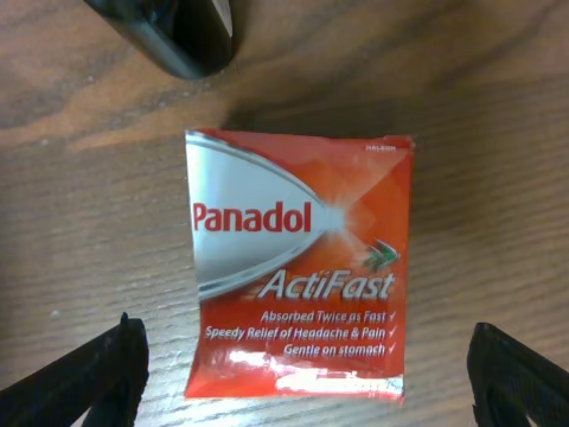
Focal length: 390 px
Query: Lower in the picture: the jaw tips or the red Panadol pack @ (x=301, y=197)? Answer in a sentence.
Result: In the picture, the jaw tips appear lower than the red Panadol pack @ (x=301, y=197).
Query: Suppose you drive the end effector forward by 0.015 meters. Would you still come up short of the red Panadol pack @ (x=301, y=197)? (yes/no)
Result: Yes
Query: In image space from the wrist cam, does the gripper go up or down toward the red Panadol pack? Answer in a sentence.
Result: To be aimed dead at the red Panadol pack, I should move in my camera view up.
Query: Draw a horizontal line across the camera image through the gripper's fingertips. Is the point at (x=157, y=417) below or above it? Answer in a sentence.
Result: In the camera image, the point at (x=157, y=417) is below the gripper's fingertips.
